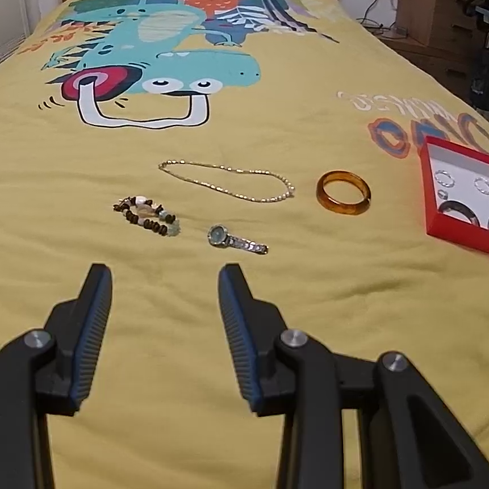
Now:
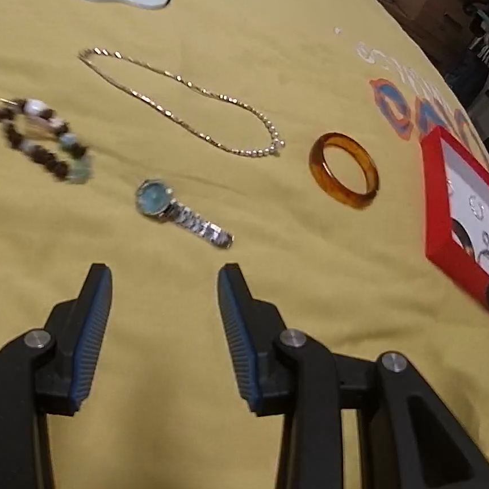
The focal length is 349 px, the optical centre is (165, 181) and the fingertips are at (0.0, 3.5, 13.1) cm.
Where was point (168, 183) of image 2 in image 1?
[224, 225]
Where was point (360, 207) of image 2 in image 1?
[357, 213]
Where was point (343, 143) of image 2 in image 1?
[340, 176]
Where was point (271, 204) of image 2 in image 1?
[288, 225]
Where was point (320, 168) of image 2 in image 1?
[323, 196]
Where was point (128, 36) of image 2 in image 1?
[184, 148]
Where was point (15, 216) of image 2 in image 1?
[138, 255]
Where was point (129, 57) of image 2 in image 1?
[189, 161]
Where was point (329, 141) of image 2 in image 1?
[328, 178]
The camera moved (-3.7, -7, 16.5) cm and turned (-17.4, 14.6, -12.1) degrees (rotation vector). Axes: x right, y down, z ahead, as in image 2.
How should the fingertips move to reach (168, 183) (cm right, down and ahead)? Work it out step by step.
In image 1: (224, 225)
Lens distortion: small
With the camera's turn undone = (224, 225) rotated by (17.4, -14.6, 12.1) degrees = (135, 120)
Disparity in y = 120 - 183 = -63 px
Pixels from centre = 120 - 181 = -61 px
Depth = (focal length · move down - pixels from centre · move ahead) / disparity = (349 · (-7) - (-61) · 16.5) / (-63) = (-2443 - (-1006.5)) / (-63) = -1436.5 / (-63) = 22.8 cm
Right of the camera = (x - centre x) · depth / focal length = (168 - 165) · 22.8 / 349 = 0.2 cm
Down from the camera = (y - centre y) · depth / focal length = (183 - 181) · 22.8 / 349 = 0.1 cm
From the fingertips = (right, down, depth) - fingertips = (0.2, 0.1, 22.8) - (0.0, 3.5, 13.1) = (0.2, -3.4, 9.7) cm
Between the fingers? no
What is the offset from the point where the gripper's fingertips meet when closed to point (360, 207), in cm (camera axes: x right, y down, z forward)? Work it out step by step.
In image 1: (357, 213)
Lens distortion: significant, but it mostly cancels in the depth
With the camera's turn undone = (357, 213) rotated by (17.4, -14.6, 12.1) degrees = (255, 136)
Disparity in x = 255 - 360 = -105 px
Pixels from centre = 255 - 165 = 90 px
Depth = (focal length · move right - pixels from centre · move ahead) / disparity = (349 · (-3.7) - 90 · 16.5) / (-105) = (-1291.3 - 1485) / (-105) = -2776.3 / (-105) = 26.4 cm
Right of the camera ≈ 16.7 cm
Down from the camera ≈ 2.2 cm
From the fingertips = (right, down, depth) - fingertips = (16.7, 2.2, 26.4) - (0.0, 3.5, 13.1) = (16.7, -1.3, 13.3) cm
Between the fingers? no
